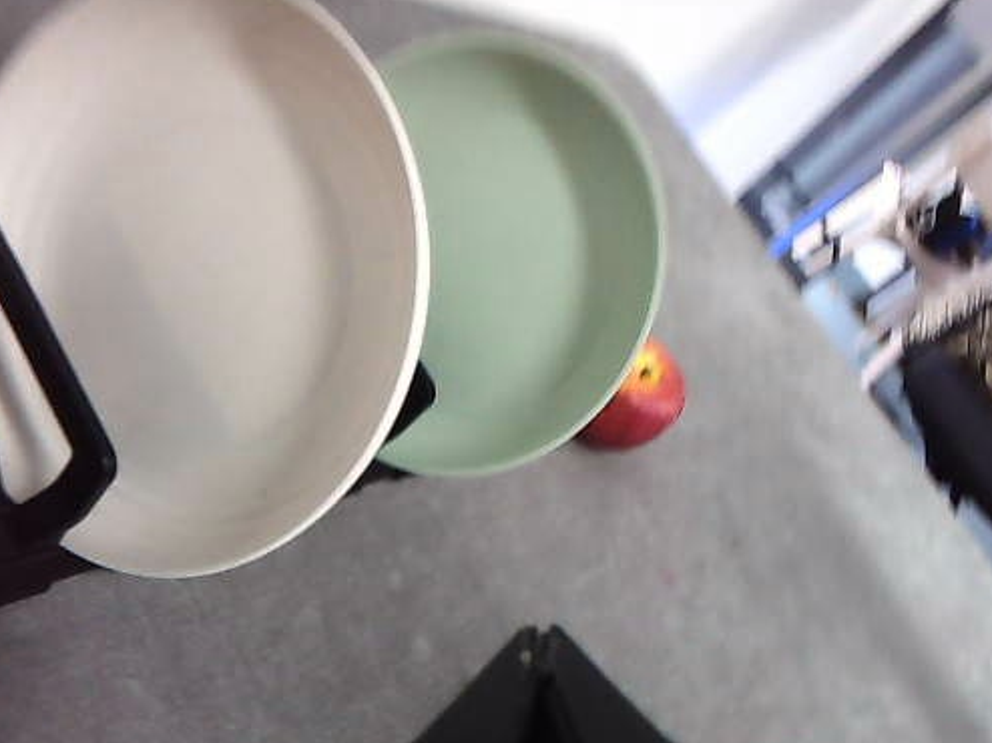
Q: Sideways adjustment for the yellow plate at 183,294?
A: It comes to 130 mm left.
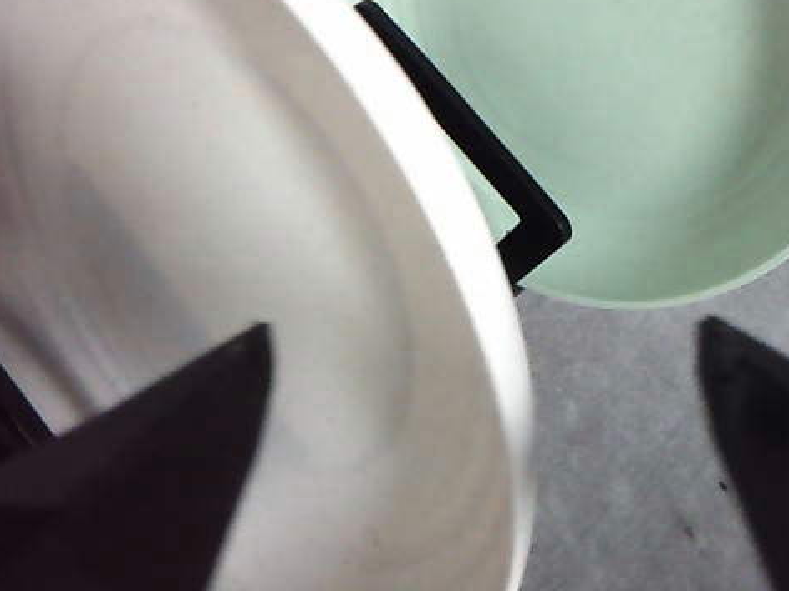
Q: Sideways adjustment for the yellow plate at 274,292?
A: It comes to 44 mm left.
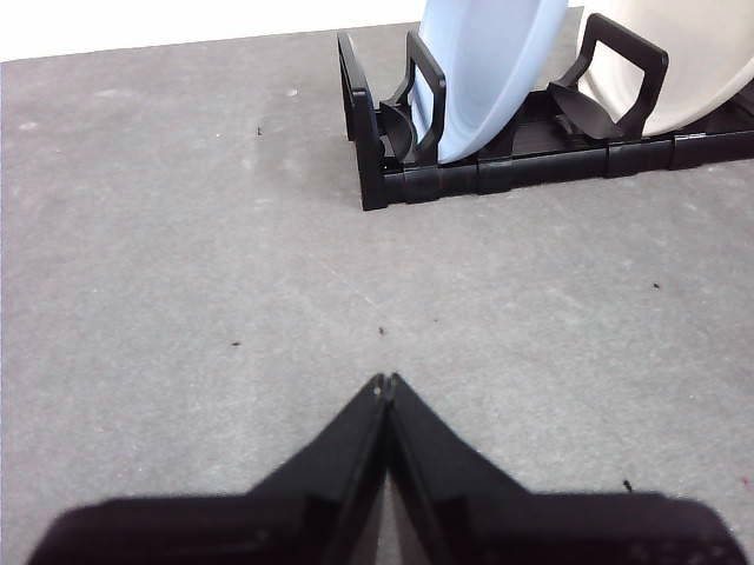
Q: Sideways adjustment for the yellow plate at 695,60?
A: It comes to 205 mm right.
